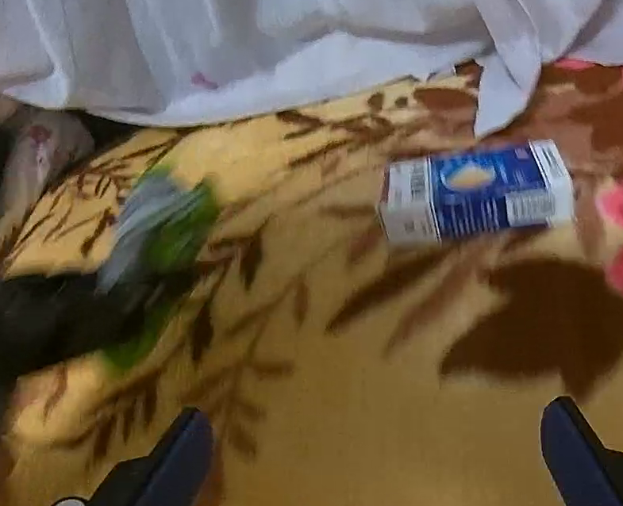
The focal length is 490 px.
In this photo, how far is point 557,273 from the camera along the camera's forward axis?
0.796 ft

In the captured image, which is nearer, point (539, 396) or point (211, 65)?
point (539, 396)

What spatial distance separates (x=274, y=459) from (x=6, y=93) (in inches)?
21.80

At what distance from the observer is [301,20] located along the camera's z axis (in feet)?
1.584

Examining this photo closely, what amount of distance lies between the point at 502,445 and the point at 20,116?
716 millimetres

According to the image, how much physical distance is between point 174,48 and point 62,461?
467mm

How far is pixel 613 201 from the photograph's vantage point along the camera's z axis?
0.852 ft

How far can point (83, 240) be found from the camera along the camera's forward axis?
18.16 inches

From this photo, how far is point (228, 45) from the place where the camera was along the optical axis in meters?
0.519

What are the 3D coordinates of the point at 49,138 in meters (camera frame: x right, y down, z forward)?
(-0.386, -0.169, 0.626)

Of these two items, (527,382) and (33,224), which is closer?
(527,382)

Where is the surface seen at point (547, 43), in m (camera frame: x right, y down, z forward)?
(0.214, -0.202, 0.389)

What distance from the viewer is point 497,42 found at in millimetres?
359

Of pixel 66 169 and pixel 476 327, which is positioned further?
pixel 66 169

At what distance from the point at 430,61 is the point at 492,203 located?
265 mm

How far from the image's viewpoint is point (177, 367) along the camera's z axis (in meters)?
0.296

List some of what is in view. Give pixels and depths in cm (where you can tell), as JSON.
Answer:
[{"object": "wrapper", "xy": [159, 241]}, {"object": "carton", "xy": [477, 193], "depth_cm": 26.3}]

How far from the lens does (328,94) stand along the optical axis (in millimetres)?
502
